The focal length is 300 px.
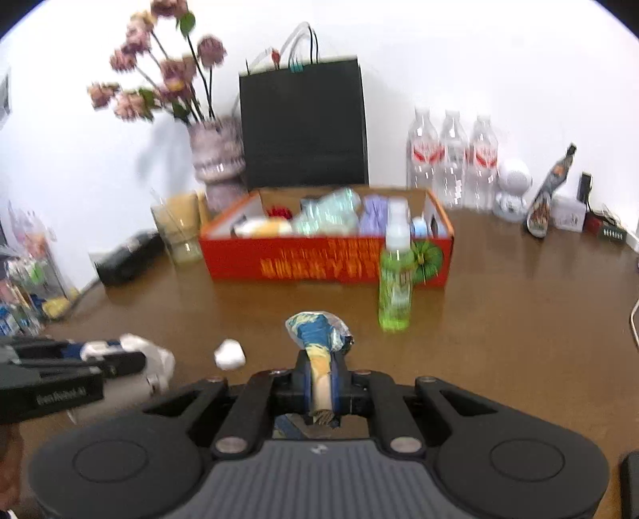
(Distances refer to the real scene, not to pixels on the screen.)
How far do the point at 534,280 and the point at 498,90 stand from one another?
463mm

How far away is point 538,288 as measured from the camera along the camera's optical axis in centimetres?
25.5

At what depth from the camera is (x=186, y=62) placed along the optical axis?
425 millimetres

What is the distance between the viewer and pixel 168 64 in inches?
15.81

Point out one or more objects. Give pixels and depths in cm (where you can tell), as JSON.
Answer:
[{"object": "small white cap", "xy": [229, 355], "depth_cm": 20.9}, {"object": "red cardboard box", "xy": [319, 259]}, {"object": "green spray bottle", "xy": [395, 279]}]

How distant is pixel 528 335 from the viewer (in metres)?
0.21

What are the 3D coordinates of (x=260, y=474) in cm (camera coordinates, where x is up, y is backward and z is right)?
(-3.5, -4.6, -1.1)

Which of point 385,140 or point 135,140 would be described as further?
point 135,140

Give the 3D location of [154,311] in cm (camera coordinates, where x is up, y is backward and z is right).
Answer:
(-2.6, -26.8, -17.0)

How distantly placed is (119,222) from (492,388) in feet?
3.85

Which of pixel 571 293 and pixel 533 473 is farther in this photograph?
pixel 571 293

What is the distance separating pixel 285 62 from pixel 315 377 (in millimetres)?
660

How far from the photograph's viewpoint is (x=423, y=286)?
0.895 ft

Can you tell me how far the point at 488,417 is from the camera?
0.198ft

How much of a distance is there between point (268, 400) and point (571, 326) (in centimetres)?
28.2

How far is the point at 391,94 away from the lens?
20.37 inches

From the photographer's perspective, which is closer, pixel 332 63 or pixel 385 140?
pixel 332 63

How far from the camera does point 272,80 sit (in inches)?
17.98
